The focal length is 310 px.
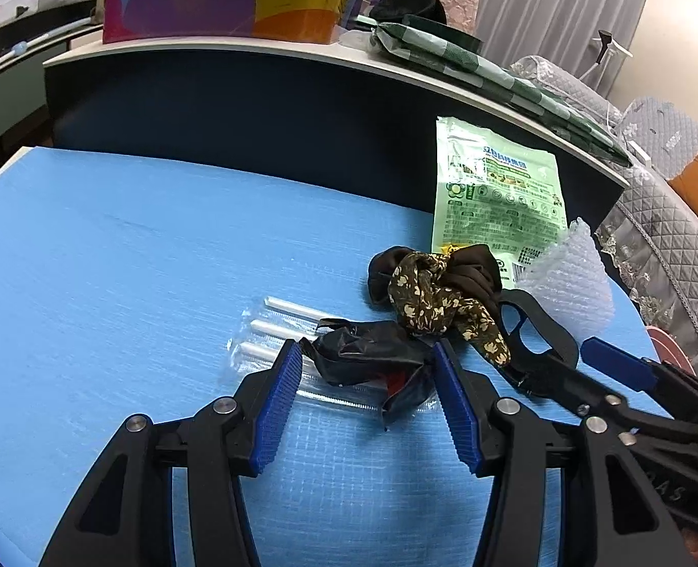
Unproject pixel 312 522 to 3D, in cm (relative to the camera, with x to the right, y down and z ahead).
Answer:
(-1.6, 9.3, 9.5)

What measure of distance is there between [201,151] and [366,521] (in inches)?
10.32

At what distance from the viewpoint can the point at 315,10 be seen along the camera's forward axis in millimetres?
166

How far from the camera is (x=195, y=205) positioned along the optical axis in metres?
0.188

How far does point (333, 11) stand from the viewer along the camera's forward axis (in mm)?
178

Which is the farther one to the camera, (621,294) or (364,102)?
(621,294)

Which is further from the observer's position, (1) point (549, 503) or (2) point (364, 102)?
(2) point (364, 102)

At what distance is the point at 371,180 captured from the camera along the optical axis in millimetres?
226

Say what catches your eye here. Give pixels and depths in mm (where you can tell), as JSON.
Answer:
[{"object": "crumpled black bag", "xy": [368, 354], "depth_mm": 109}, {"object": "pale curved shelf", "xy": [265, 50], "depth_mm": 158}, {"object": "clear straw sleeve", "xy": [265, 336]}]

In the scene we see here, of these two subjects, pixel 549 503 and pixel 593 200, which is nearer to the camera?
pixel 549 503

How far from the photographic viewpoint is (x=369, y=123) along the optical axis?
19.3 cm

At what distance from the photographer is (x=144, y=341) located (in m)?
0.125

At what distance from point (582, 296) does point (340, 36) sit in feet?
1.003

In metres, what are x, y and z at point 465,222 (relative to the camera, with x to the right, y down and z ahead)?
(0.069, -0.036, 0.174)

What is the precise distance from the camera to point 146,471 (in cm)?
5.2

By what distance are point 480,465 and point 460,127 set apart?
192 millimetres

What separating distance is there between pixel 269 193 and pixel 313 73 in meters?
0.089

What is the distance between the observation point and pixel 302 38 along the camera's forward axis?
181 mm
